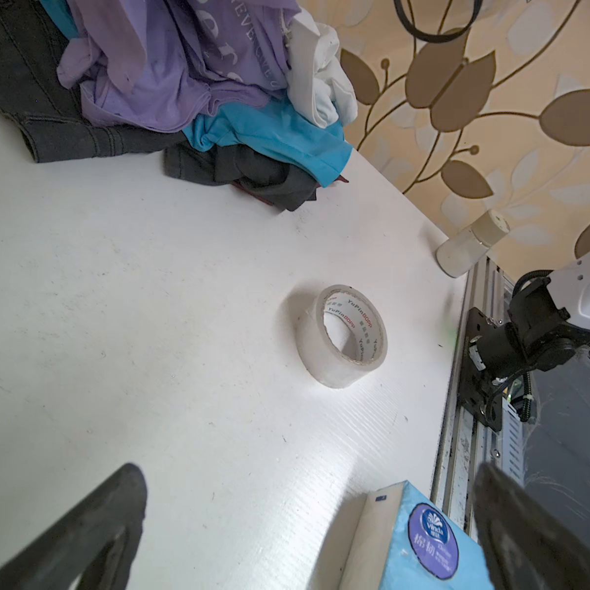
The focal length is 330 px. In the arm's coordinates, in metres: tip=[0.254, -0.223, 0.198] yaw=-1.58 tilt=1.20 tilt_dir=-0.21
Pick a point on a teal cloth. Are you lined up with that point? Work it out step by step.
Teal cloth: at (274, 130)
Spot straight below the gripper: (178, 543)
Offset right in the picture ≈ 0.003 m
Offset up in the picture ≈ 0.357 m
Picture right, in the arm's axes = (cos(yaw), sin(yaw)) = (cos(-1.58), sin(-1.58)) = (-0.009, -1.000)
Picture up, in the arm's axes = (-sin(yaw), cos(yaw)) = (1.000, -0.009)
Move = offset right · picture right + offset up · picture up = 0.003 · (-0.009, -1.000) + 0.357 · (1.000, -0.009) = (0.357, -0.006) m
Target = tip + move = (0.254, -0.223) + (0.357, -0.006) = (0.611, -0.229) m
Length of the move = √(0.357² + (-0.006)²) = 0.357 m
Lined up (within 0.02 m)? 0.357 ≥ 0.02, so no
